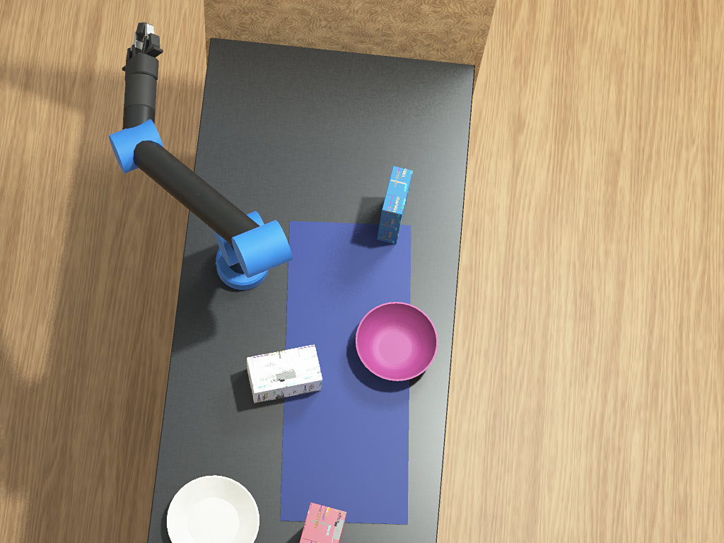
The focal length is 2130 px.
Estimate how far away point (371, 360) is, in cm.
393.6
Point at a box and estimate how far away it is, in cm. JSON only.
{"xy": [284, 373], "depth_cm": 386.0}
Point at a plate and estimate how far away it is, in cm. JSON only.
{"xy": [213, 512], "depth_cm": 383.9}
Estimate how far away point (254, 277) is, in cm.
395.5
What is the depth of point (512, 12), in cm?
491.7
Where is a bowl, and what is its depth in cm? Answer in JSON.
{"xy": [396, 341], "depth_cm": 396.0}
